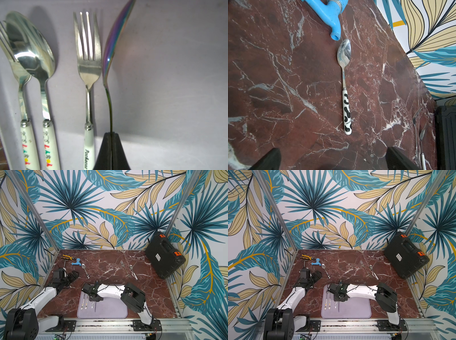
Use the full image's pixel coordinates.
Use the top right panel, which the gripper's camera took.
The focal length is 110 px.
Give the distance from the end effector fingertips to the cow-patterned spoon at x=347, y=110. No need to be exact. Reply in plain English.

0.13 m from the fingertips.

